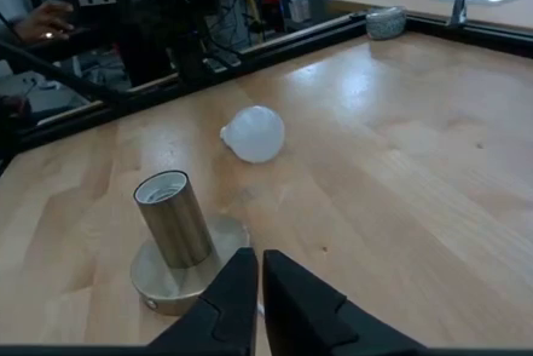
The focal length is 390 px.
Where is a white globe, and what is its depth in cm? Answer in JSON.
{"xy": [253, 133], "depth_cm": 40.7}
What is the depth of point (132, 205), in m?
0.438
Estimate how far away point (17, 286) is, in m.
0.374
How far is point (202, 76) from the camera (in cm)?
70.7
